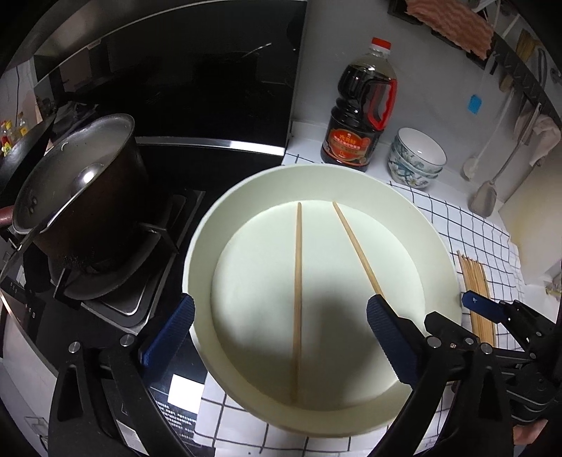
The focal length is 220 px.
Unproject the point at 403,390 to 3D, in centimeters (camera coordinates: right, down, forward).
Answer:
(12.0, 15.2, 14.5)

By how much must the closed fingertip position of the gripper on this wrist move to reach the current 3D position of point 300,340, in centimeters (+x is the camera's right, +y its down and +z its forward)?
(2.0, 6.8, 6.2)

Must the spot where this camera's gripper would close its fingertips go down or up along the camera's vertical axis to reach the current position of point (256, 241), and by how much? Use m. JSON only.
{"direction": "up", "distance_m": 0.028}

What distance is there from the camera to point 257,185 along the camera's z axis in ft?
0.786

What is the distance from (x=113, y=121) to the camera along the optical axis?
183 mm

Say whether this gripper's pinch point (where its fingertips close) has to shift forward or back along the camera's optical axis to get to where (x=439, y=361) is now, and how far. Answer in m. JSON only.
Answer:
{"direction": "back", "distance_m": 0.080}

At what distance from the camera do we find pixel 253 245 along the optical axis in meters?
0.246

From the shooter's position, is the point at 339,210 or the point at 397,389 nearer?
the point at 397,389

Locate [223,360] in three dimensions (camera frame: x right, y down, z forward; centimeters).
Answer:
(-5.1, 10.9, 16.1)

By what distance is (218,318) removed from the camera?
0.195m

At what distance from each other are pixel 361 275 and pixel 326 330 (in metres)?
0.079

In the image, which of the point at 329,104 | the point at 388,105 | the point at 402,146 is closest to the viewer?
the point at 388,105

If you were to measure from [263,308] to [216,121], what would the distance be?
346mm

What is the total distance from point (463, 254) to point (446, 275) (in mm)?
195

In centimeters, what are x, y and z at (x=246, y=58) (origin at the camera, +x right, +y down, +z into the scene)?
(-5.6, -28.0, 25.4)

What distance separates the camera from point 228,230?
9.28 inches

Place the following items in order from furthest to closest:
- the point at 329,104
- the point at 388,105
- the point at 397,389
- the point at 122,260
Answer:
the point at 329,104 → the point at 388,105 → the point at 122,260 → the point at 397,389

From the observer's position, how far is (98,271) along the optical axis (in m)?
0.188

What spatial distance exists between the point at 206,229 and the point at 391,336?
173mm

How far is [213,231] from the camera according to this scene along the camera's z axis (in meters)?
0.207

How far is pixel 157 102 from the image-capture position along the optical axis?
326mm

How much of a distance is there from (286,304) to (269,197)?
0.424ft

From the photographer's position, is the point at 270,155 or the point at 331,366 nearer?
the point at 331,366

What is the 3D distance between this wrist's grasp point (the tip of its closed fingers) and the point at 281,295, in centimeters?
9.1

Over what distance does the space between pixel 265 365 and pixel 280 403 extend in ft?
0.134

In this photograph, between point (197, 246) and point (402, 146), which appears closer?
point (197, 246)

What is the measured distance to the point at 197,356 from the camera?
182mm
